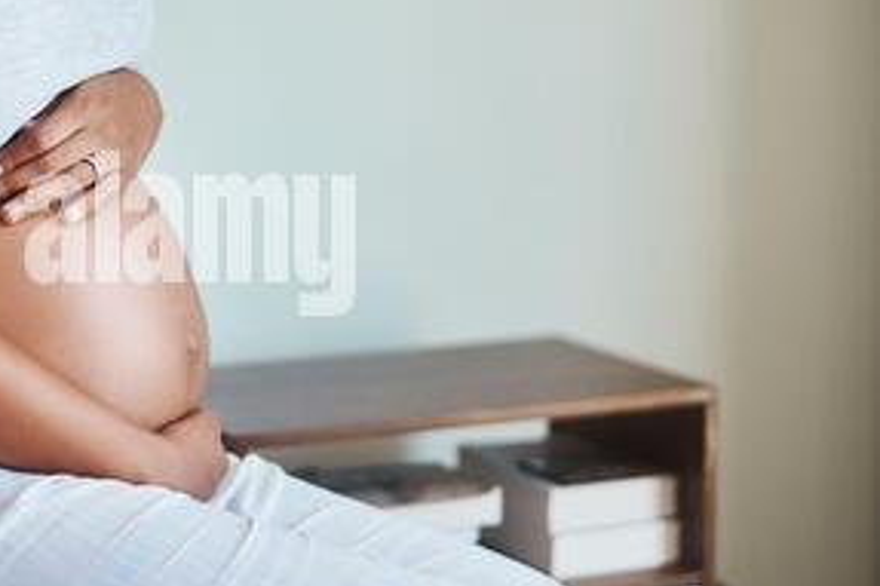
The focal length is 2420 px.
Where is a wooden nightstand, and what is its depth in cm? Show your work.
Pixel: (498, 400)
Edges: (216, 369), (712, 467)
Size in pixels = sqrt((712 - 216)^2 + (467 - 369)^2) = 506 px
Actual size ≈ 42.2 cm
Depth = focal length * actual size / size in pixels = 2420 * 42.2 / 506 = 201.8 cm
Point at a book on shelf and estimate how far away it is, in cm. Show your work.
Pixel: (571, 486)
Edges: (461, 464), (676, 501)
Size in pixels = sqrt((676 - 461)^2 + (501 - 464)^2) = 218 px
Actual size ≈ 18.2 cm
Depth = focal length * actual size / size in pixels = 2420 * 18.2 / 218 = 202.0 cm
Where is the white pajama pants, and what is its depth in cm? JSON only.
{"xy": [124, 566], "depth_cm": 138.0}
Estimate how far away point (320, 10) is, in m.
2.140
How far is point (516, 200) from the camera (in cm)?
224.3
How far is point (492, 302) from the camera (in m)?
2.254
